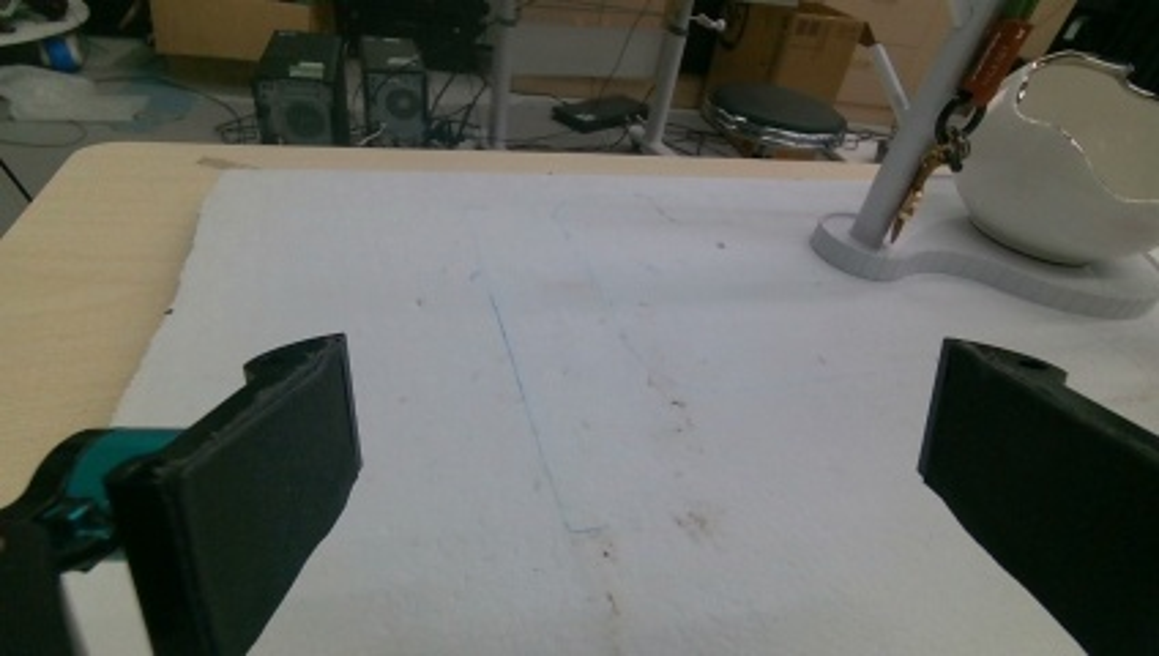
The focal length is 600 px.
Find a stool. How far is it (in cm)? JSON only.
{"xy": [766, 116], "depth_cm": 125.1}
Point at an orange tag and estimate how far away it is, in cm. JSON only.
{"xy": [996, 61], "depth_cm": 28.0}
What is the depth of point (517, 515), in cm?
19.1
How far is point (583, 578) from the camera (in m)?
0.18
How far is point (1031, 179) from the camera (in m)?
0.34
